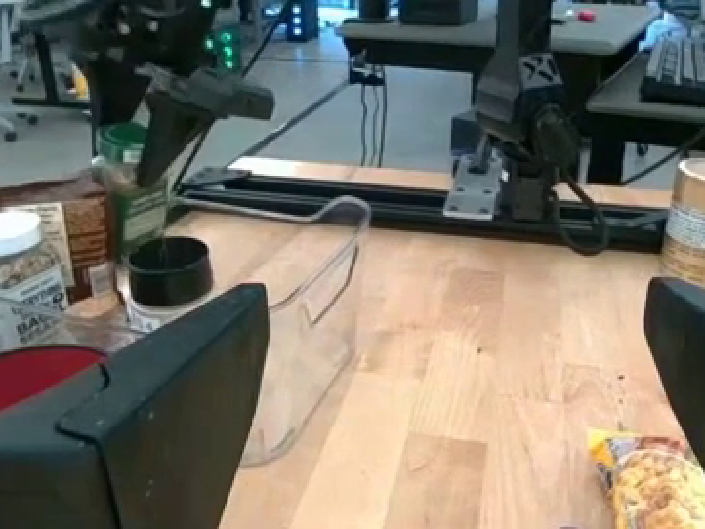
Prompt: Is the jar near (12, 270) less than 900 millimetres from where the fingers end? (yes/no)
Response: yes

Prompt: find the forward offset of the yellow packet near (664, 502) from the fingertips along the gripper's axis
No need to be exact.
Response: 12 centimetres

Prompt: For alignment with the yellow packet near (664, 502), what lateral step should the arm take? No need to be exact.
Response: right by 11 centimetres

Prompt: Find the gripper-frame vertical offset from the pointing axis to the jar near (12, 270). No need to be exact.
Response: down by 12 centimetres

